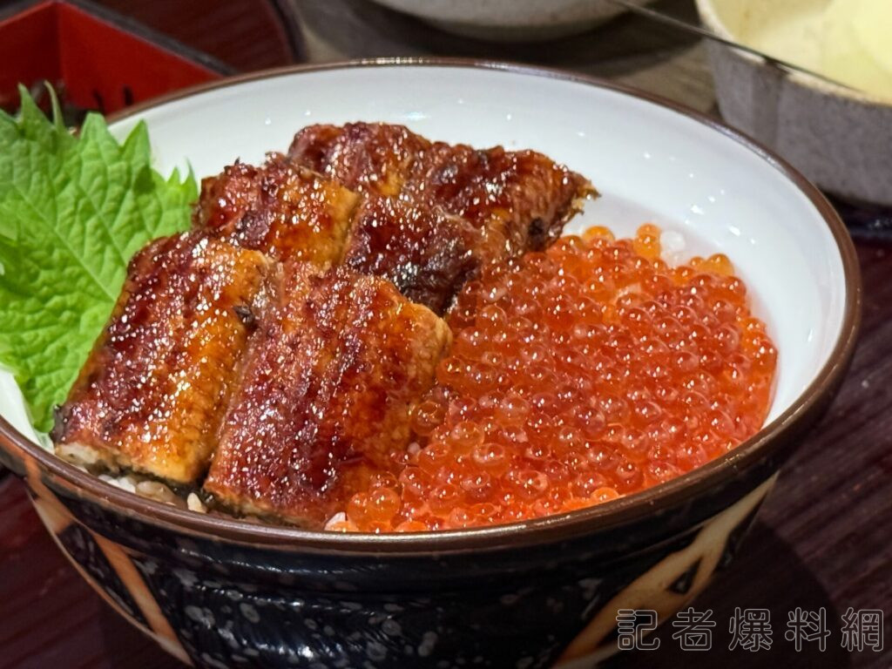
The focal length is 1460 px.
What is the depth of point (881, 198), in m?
0.376
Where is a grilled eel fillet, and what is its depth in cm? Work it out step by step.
Position in the image: (451, 182)
Edge pixels: (293, 139), (571, 214)
Apparent size = sqrt((571 - 293)**2 + (214 - 139)**2) = 288 px
Real size ~ 6.1 cm
Depth = focal length * real size / apparent size = 1460 * 6.1 / 288 = 30.9 cm
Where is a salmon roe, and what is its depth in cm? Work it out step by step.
Position in the image: (575, 385)
Edge pixels: (329, 524), (743, 300)
Apparent size = sqrt((743 - 329)**2 + (524 - 300)**2) = 471 px
Real size ~ 8.8 cm
Depth = focal length * real size / apparent size = 1460 * 8.8 / 471 = 27.3 cm
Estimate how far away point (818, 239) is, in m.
0.276
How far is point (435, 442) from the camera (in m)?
0.261
